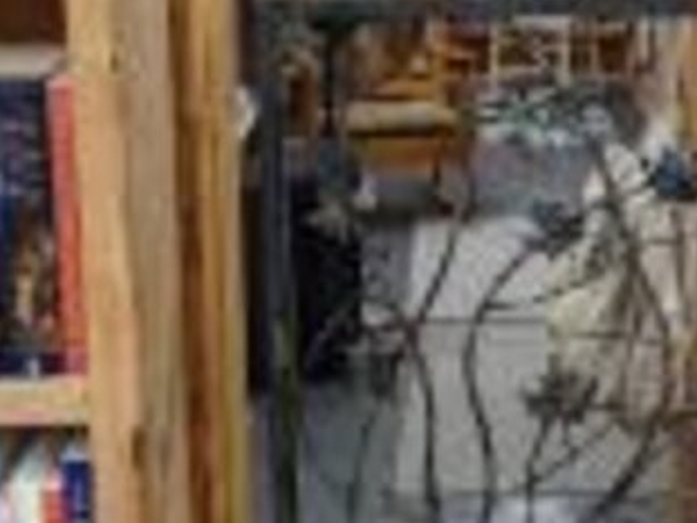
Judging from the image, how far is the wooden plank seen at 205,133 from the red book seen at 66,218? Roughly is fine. 0.3 meters
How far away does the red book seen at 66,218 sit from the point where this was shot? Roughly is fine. 1.8 meters
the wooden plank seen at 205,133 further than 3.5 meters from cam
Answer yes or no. No
